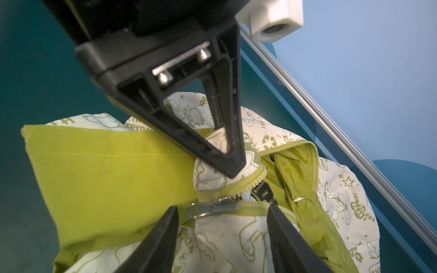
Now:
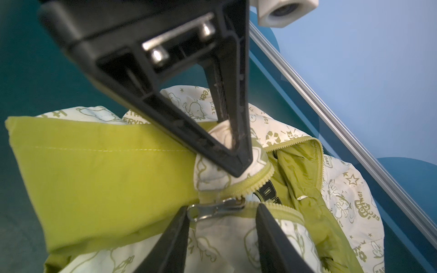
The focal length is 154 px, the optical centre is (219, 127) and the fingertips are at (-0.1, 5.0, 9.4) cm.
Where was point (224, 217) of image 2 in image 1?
[221, 215]
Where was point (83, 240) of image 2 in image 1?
[92, 237]
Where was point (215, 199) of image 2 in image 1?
[212, 198]
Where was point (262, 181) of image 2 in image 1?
[255, 182]
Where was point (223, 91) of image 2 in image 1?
[218, 102]
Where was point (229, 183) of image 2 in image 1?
[225, 183]
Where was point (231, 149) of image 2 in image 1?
[226, 153]
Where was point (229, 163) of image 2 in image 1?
[225, 166]
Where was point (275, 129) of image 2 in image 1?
[272, 133]
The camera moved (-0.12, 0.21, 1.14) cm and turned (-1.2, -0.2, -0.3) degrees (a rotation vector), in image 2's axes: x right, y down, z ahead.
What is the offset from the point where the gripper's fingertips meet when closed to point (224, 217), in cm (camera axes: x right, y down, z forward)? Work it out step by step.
Match in image 1: (221, 215)
Lens distortion: small
Corrected for the turn = (221, 215) rotated by (1.2, 0.2, 0.3) degrees = (221, 211)
Disparity in y = 211 - 217 = -6 px, too small to triangulate
Depth by eye ≈ 9.4 cm
Right of the camera ≈ 0.3 cm
Down from the camera ≈ 5.3 cm
From the fingertips = (right, down, depth) - fingertips = (0.3, 5.3, 9.4) - (-0.1, 5.0, 9.4) = (0.4, 0.3, 0.0) cm
Would closing now pinch that exact spot? yes
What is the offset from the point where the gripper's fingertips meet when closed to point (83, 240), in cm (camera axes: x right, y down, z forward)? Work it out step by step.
Match in image 1: (92, 237)
Lens distortion: small
Corrected for the turn = (92, 237) rotated by (1.2, 0.2, 0.3) degrees = (94, 231)
Disparity in x = 94 - 83 = 11 px
Pixels from centre = 94 - 219 = -125 px
Depth = (focal length × move right - pixels from centre × move ahead) / disparity = (154 × (-0.12) - (-125) × 1.14) / 11 = (-18.48 - (-142.5)) / 11 = 124.02 / 11 = 11.3 cm
Right of the camera ≈ -10.0 cm
Down from the camera ≈ 7.8 cm
From the fingertips = (right, down, depth) - fingertips = (-10.0, 7.8, 11.3) - (-0.1, 5.0, 9.4) = (-9.9, 2.8, 1.9) cm
Would closing now pinch that exact spot? no
